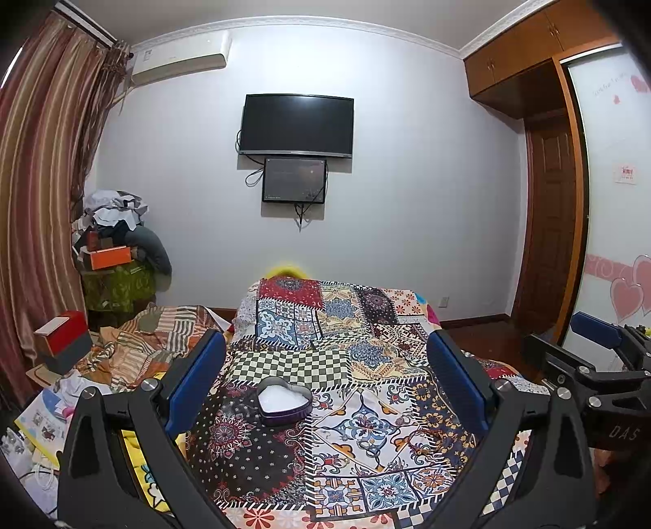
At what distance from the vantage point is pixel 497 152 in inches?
66.67

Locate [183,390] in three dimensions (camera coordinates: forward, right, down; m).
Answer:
(0.070, -0.052, 0.046)

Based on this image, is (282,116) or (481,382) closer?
(481,382)

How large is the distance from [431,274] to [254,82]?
195.9 cm

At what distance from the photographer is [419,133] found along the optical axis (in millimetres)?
1594

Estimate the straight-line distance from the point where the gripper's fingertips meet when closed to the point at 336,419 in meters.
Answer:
0.33

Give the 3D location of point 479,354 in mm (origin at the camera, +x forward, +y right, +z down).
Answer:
(1551, 1158, 697)

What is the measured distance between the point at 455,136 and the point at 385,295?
4.944 ft

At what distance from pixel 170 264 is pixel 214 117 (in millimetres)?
1079

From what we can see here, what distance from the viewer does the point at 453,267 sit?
1848mm

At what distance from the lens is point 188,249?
1.56m

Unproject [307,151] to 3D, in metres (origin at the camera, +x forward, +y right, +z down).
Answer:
(1.475, -0.120, -0.697)

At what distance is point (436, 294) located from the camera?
1880mm

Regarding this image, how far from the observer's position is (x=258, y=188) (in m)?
1.55

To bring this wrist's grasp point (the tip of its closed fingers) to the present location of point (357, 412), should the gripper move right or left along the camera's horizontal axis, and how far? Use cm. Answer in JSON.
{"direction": "right", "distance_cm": 5.5}

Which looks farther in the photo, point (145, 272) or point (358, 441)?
point (145, 272)

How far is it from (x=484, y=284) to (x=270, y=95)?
229.4cm

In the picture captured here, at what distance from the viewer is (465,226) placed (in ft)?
5.85

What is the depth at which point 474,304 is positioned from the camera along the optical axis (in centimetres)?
196.4

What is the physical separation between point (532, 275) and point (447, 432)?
2.10 metres

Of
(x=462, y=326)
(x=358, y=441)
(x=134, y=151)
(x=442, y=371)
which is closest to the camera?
(x=442, y=371)

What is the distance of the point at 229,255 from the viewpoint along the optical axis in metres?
1.61

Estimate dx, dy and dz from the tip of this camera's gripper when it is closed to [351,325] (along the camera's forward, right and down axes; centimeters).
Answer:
(71.0, 8.4, 18.3)

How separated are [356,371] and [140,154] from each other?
199.7 centimetres

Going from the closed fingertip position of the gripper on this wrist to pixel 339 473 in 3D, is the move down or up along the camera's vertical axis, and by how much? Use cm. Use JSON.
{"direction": "down", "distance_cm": 25.2}

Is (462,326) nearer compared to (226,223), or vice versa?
(226,223)

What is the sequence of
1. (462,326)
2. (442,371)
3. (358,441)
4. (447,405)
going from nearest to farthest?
(442,371) < (358,441) < (447,405) < (462,326)
